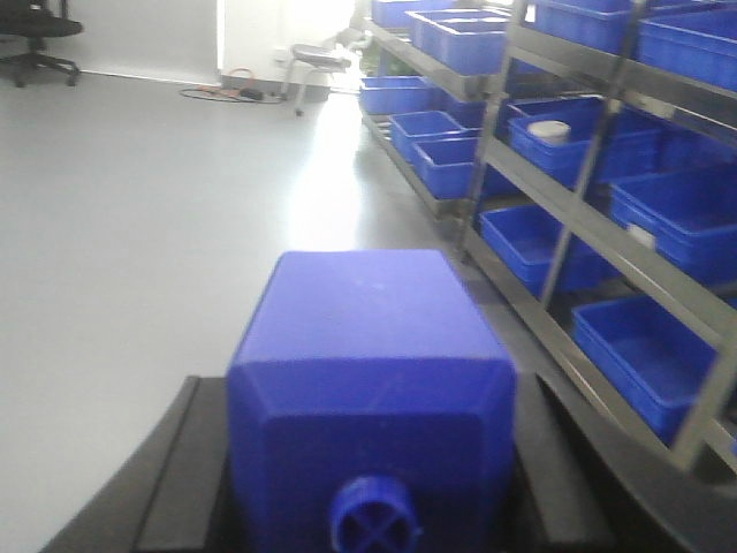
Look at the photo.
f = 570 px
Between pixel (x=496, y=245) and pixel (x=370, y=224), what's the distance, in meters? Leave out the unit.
0.72
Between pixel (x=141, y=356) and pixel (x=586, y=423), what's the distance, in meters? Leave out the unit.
1.75
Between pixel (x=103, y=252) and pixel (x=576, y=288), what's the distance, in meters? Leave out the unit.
1.71
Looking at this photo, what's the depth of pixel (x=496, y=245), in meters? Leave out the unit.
2.13
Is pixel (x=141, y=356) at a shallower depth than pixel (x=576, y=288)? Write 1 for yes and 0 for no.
1
